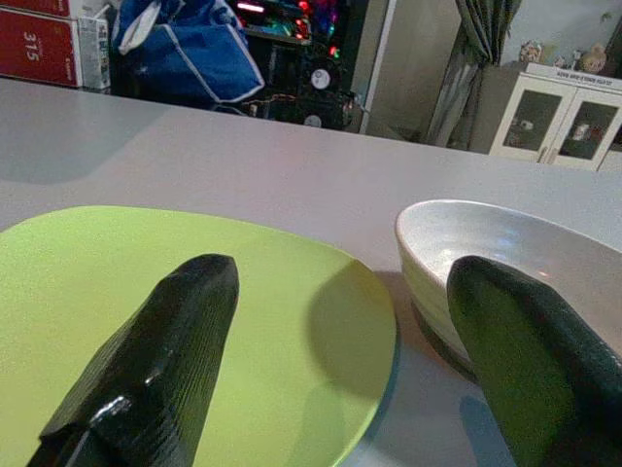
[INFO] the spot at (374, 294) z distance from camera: 24.8 cm.
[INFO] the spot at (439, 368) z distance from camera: 21.7 cm.
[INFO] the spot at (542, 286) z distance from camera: 7.8 cm.
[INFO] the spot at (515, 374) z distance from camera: 7.4 cm.
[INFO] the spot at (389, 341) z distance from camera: 21.4 cm.
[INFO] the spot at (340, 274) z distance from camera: 26.6 cm.
